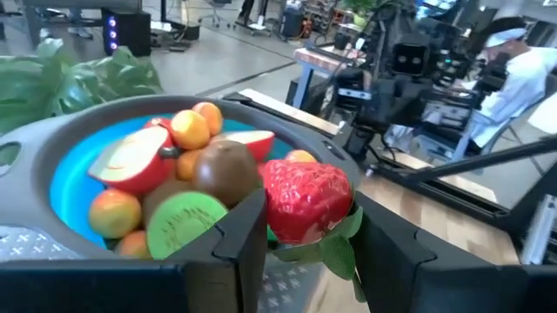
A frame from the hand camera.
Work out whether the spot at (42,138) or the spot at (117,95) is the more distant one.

The spot at (117,95).

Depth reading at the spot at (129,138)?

8.3in.

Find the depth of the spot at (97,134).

8.5in.

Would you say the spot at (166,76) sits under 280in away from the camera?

Yep.

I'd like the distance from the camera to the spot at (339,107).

18.4in.

